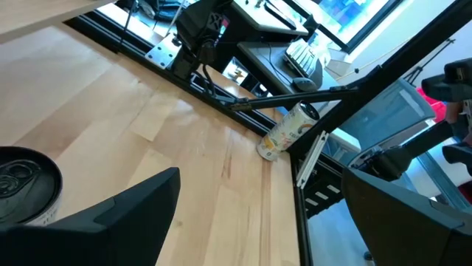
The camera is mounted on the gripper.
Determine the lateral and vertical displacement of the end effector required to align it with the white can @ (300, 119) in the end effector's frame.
The gripper should go 4.6 inches to the right and 3.2 inches down.
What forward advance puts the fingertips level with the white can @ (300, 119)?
Something like 14.8 inches.
